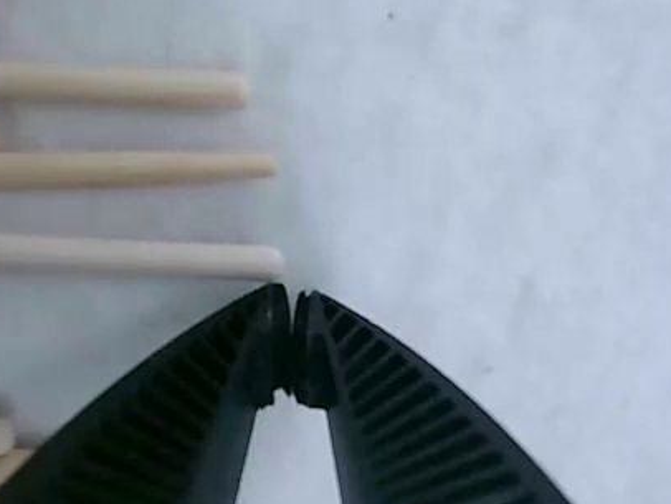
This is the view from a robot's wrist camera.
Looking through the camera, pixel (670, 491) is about 6.0 inches away.
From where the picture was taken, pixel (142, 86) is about 4.6 inches away.
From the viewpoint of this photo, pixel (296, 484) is 5.5 inches away.
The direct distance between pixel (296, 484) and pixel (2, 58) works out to 3.5 inches.
